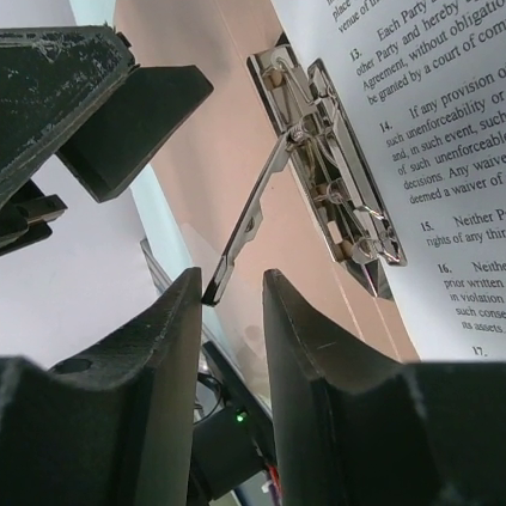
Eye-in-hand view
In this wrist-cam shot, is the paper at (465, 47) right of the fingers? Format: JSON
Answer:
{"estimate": true}
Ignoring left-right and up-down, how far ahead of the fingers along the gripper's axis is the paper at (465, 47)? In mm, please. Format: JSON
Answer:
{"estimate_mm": 23}
